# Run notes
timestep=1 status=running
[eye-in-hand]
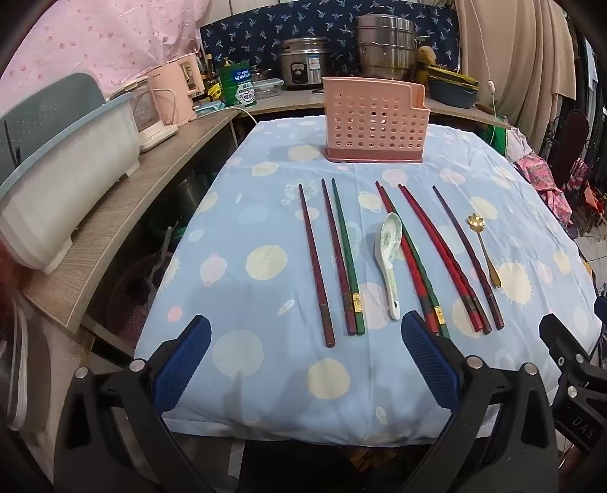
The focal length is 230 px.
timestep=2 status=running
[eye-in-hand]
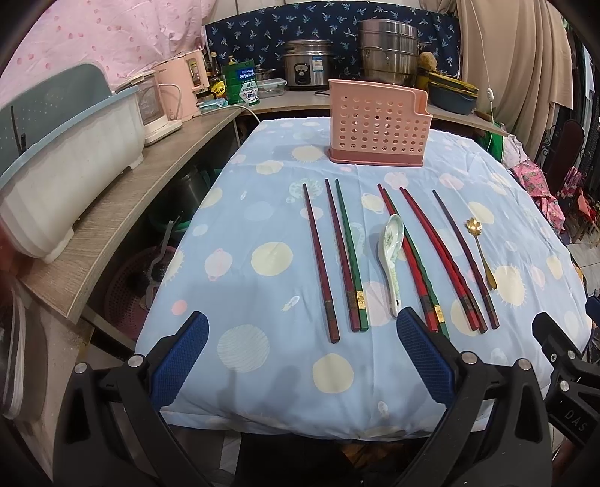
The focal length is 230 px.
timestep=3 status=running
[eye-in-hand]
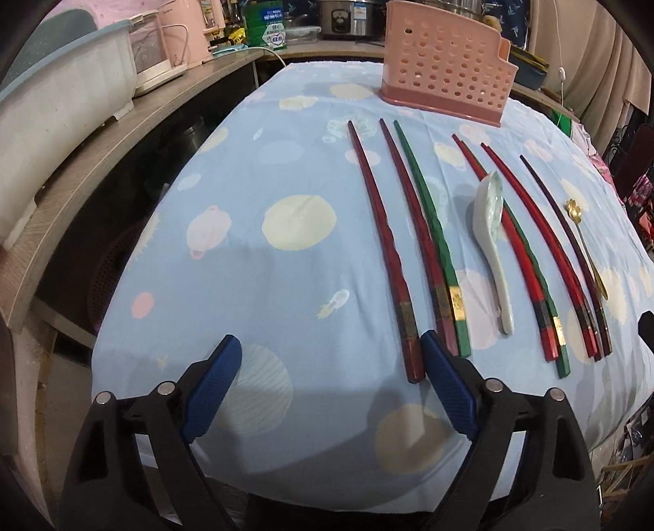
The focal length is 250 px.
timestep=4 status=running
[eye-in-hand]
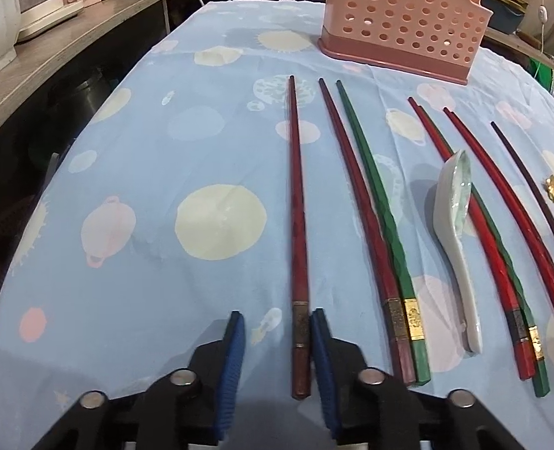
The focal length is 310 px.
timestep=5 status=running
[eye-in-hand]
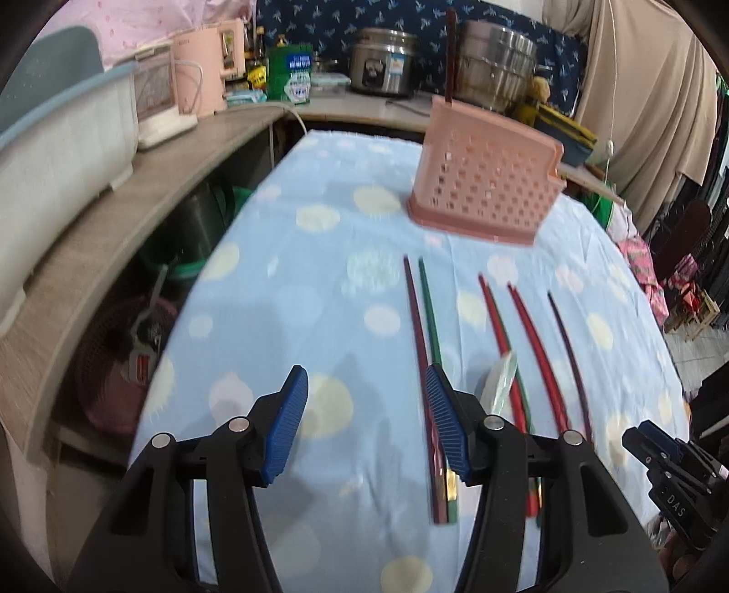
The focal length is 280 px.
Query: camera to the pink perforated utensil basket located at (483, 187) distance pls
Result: 27.3 cm
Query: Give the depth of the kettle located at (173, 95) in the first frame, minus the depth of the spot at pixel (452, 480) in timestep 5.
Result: 38.4 cm
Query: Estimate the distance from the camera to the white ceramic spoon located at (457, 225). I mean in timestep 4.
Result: 16.0 cm
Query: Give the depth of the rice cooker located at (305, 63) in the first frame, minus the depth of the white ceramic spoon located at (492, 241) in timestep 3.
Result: 63.5 cm
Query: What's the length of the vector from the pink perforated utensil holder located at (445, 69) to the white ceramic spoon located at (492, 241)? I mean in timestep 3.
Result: 23.7 cm
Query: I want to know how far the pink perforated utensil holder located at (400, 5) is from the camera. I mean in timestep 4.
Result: 22.6 cm
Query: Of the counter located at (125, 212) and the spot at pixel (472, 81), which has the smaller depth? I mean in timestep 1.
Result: The counter located at (125, 212)
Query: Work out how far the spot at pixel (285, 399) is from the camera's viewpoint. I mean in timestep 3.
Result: 10.1 cm
